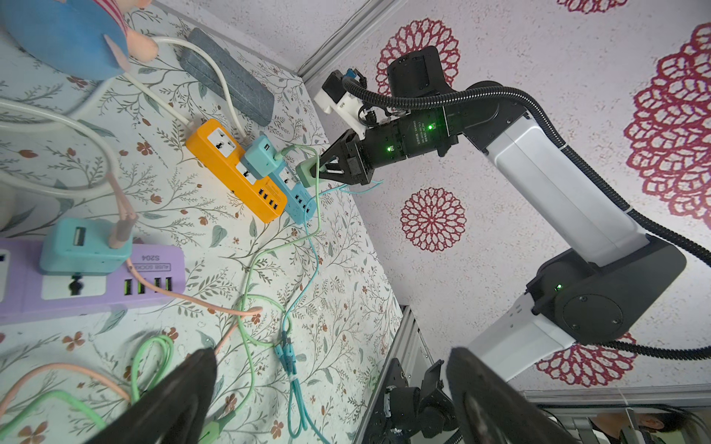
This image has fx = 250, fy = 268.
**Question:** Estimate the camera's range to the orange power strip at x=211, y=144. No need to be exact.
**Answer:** Around 329 millimeters

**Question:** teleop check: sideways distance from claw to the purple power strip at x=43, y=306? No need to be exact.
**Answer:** Left 201 millimeters

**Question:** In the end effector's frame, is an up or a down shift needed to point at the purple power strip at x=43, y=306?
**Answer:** Down

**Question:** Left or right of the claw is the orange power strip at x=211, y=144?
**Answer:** Left

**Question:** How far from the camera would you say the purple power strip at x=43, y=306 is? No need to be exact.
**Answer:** Around 168 millimeters

